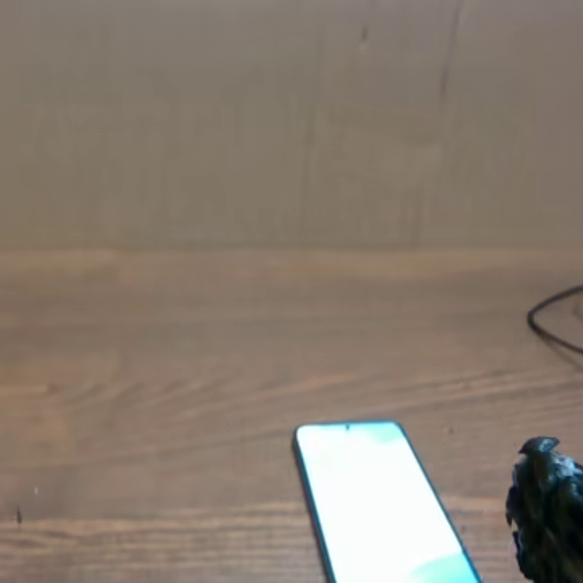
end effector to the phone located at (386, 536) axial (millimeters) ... 130
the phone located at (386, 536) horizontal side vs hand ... right
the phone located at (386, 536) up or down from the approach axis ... down
